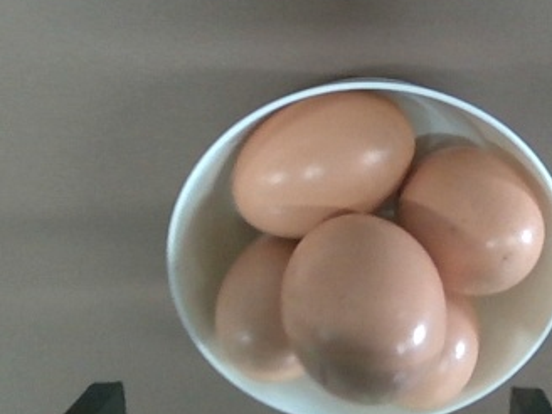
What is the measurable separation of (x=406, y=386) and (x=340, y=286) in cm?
3.3

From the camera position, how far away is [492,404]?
0.270m

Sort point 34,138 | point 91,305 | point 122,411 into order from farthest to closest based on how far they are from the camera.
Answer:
point 91,305 > point 34,138 > point 122,411

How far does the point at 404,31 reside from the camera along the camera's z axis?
20.5 centimetres

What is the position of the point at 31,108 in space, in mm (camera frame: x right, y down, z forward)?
(-82, -34, 233)

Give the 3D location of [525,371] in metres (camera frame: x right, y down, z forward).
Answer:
(0.103, 0.068, 0.260)

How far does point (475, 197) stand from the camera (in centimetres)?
18.3

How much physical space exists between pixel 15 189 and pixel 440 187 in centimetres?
15.3

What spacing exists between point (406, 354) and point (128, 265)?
12.6 centimetres

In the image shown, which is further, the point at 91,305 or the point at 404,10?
the point at 91,305

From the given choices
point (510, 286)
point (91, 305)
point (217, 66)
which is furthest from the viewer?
point (91, 305)

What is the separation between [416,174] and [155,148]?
0.305ft

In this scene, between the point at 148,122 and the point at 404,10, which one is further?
the point at 148,122

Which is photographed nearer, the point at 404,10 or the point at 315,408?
the point at 404,10

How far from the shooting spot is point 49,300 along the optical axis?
0.269m

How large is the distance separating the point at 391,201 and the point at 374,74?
0.144ft

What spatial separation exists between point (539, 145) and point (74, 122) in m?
0.161

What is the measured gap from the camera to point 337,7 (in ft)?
0.671

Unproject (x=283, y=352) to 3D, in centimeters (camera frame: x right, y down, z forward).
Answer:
(0.3, 4.5, 20.6)

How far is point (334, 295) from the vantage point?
0.172 metres

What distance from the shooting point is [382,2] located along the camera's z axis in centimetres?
20.2

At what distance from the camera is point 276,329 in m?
0.203

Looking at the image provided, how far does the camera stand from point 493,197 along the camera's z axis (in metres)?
0.181
